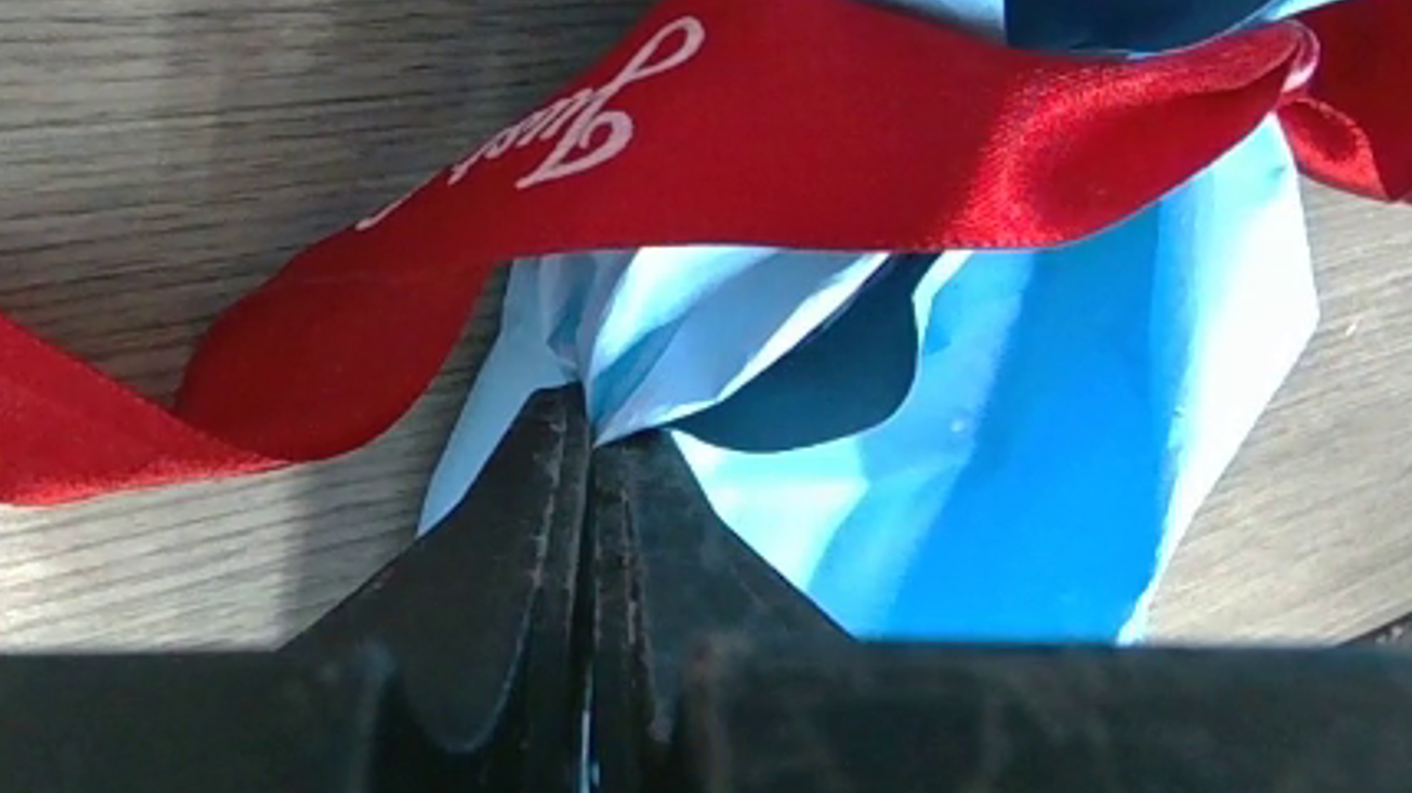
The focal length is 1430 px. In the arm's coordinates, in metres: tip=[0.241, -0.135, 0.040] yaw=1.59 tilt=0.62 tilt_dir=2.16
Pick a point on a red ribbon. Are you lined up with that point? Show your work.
Red ribbon: at (808, 123)
Going straight down, the gripper lands at: (510, 346)
Gap right in the picture ≈ 0.009 m
Gap up in the picture ≈ 0.042 m
Picture right, in the arm's axes = (cos(yaw), sin(yaw)) = (cos(1.59), sin(1.59)) = (-0.019, 1.000)
Picture up, in the arm's axes = (-sin(yaw), cos(yaw)) = (-1.000, -0.019)
Move = gap right × picture right + gap up × picture up = 0.009 × (-0.019, 1.000) + 0.042 × (-1.000, -0.019) = (-0.042, 0.008) m
Goal = tip + move = (0.241, -0.135) + (-0.042, 0.008) = (0.199, -0.127) m
Length of the move = √((-0.042)² + 0.008²) = 0.043 m
Lined up (within 0.02 m)? 0.043 ≥ 0.02, so no
